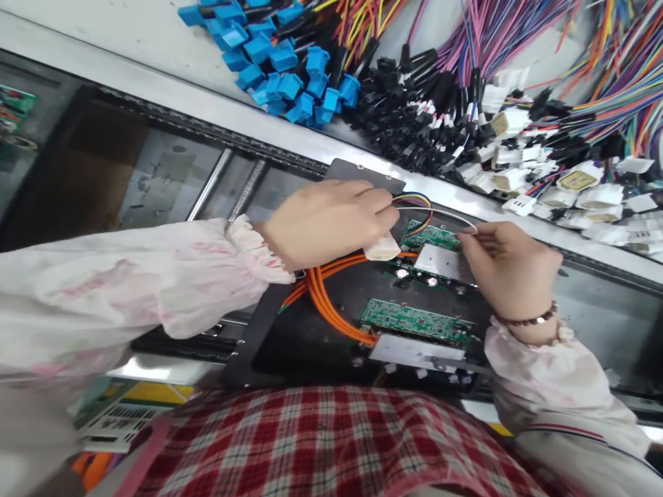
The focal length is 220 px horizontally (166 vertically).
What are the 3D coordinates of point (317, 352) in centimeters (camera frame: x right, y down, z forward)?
(-1.3, 15.3, 24.5)

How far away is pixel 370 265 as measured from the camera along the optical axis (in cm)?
24.8

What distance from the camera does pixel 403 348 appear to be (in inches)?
9.04

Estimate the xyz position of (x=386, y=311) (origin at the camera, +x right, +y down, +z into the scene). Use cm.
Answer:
(6.8, 10.2, 25.8)

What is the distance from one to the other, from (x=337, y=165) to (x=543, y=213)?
0.27 m

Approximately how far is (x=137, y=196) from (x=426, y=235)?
0.40 meters

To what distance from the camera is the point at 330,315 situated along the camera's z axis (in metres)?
0.23

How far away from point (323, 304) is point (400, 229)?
141 millimetres

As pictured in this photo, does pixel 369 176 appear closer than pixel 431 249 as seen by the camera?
Yes

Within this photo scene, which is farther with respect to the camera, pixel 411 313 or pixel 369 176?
pixel 411 313

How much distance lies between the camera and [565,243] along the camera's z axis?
257mm

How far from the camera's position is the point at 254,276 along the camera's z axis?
6.28 inches

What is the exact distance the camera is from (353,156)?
0.24m

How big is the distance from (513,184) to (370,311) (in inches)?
9.75

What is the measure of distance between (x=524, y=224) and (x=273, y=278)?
318 millimetres

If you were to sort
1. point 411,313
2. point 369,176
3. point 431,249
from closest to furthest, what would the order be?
point 369,176, point 431,249, point 411,313

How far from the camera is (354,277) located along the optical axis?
0.25 meters

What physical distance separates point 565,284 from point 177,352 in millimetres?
662

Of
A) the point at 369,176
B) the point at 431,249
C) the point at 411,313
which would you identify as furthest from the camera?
the point at 411,313

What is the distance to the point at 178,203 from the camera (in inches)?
13.70

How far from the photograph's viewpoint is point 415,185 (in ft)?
0.81

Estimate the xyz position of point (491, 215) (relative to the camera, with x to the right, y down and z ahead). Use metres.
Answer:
(0.204, -0.056, 0.248)
